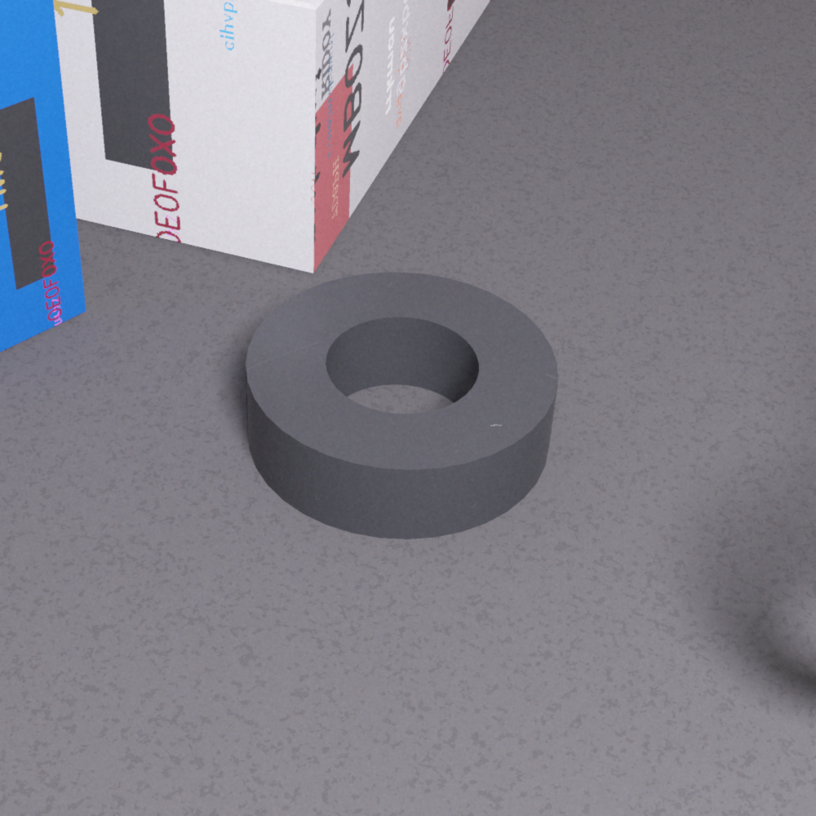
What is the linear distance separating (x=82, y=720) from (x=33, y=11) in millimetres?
140

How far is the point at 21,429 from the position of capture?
34.2 cm

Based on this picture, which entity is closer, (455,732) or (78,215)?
(455,732)

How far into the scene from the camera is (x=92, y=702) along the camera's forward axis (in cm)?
28.8

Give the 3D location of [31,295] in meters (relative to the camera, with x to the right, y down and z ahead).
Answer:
(-0.084, -0.025, 0.358)

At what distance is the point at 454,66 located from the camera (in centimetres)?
47.1

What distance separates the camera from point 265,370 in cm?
33.1

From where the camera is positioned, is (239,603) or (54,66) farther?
(54,66)

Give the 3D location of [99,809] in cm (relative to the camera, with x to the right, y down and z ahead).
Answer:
(-5.2, 6.8, 27.1)

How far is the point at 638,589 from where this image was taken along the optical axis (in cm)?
31.5

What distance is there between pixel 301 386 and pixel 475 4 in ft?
0.658

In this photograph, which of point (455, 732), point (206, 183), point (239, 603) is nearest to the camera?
point (455, 732)

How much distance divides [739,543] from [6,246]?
0.548 ft

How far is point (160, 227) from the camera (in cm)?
39.5

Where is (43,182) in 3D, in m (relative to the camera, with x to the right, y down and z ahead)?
(-0.078, -0.048, 0.344)

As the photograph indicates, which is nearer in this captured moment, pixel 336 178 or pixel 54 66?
pixel 54 66

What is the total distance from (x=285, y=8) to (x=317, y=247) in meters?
0.063

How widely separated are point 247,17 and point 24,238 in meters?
0.068

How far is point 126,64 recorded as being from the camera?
36.8cm

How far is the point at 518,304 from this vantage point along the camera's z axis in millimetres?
384

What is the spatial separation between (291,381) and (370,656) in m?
0.062

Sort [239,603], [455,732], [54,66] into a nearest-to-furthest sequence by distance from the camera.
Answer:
[455,732] < [239,603] < [54,66]

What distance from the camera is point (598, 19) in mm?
498
